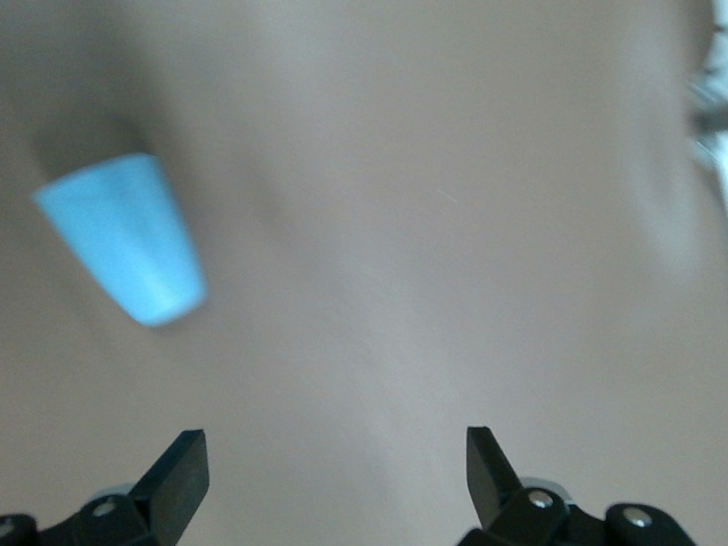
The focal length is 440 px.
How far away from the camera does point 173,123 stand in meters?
0.332

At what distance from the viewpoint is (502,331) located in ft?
1.355

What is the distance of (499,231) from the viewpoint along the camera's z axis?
0.398m

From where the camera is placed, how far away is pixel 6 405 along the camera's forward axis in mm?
340

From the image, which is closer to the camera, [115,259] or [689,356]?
[115,259]

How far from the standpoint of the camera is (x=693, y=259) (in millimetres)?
443

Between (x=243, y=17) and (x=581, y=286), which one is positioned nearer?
(x=243, y=17)

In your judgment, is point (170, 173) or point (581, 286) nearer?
point (170, 173)

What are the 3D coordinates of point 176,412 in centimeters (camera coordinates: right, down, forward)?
(-15.9, 11.5, 36.6)

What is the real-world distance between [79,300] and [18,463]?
0.462ft

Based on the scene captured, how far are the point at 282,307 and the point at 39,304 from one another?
18.4 centimetres

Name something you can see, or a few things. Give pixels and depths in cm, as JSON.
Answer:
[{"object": "cup", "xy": [126, 239], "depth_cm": 27.7}]

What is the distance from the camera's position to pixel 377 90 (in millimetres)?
358

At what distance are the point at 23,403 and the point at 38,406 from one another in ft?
0.035

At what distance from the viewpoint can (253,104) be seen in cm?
34.1

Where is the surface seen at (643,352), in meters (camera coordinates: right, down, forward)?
(0.283, 0.079, 0.447)

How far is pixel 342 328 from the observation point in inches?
15.08

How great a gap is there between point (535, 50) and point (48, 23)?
0.378 metres
